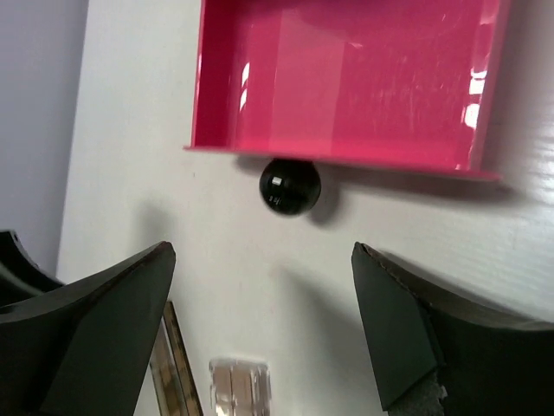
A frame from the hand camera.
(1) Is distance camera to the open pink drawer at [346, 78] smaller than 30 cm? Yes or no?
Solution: Yes.
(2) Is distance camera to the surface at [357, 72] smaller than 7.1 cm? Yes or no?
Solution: No.
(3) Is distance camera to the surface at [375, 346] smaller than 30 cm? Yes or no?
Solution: Yes.
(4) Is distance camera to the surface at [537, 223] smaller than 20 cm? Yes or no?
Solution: Yes.
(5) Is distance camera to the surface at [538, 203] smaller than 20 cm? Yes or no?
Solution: Yes.
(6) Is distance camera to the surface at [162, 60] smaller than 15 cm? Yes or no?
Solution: No.
